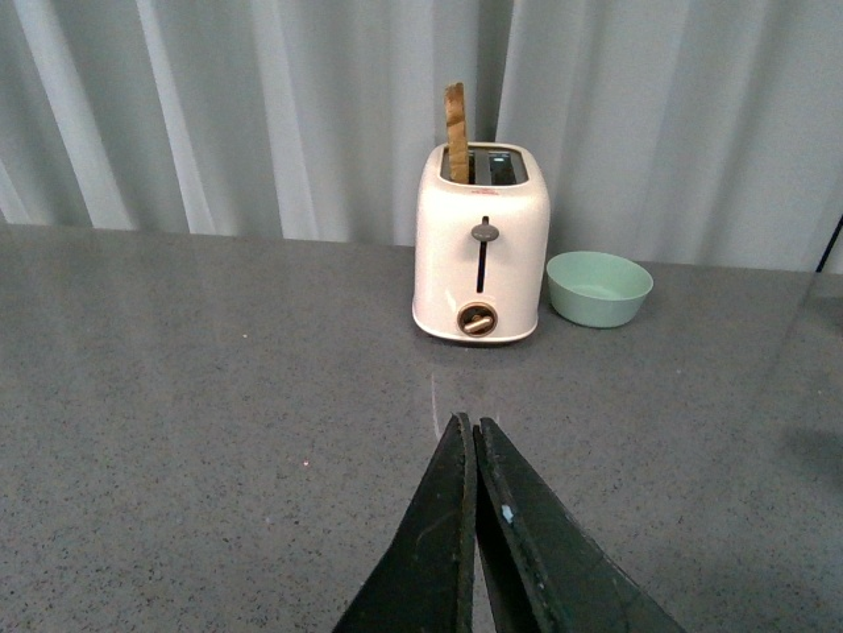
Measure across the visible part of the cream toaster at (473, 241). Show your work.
Real size ≈ 12.3 cm
Opposite edges: (417, 239), (546, 245)
Size in the image = √((546 - 417)² + (245 - 239)²) = 129 px
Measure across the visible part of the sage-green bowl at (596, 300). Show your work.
Real size ≈ 11.4 cm
Opposite edges: (549, 290), (650, 290)
Size in the image = 650 - 549 = 101 px
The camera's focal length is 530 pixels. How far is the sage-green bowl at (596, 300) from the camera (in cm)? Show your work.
Distance from the camera = focal length · real size / size in the image = 530 · 11.4 / 101 = 59.8 cm
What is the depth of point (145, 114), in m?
0.726
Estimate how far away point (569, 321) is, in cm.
60.6
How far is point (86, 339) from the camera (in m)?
0.565
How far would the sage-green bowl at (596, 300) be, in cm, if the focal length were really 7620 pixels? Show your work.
Distance from the camera = focal length · real size / size in the image = 7620 · 11.4 / 101 = 860.1 cm
